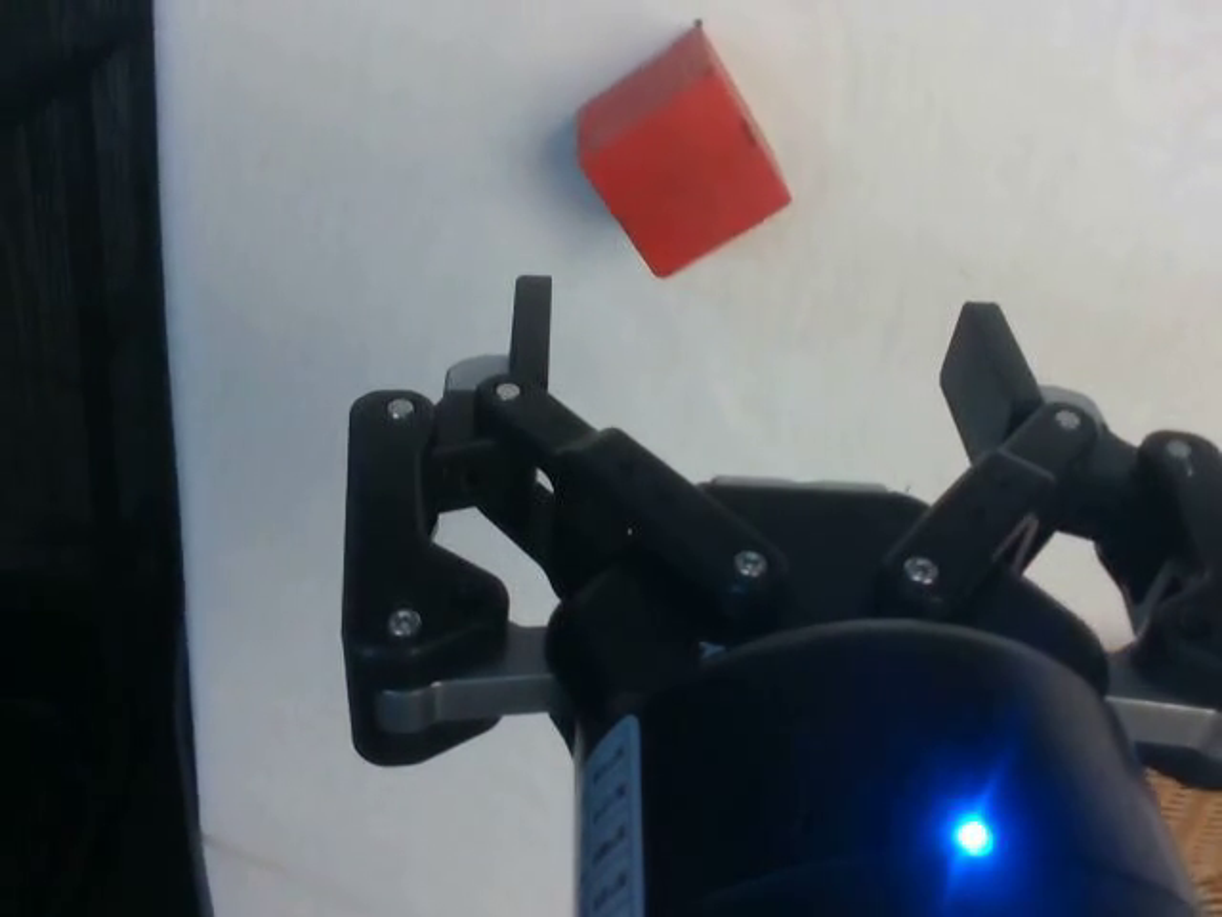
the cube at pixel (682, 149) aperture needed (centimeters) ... 5.0
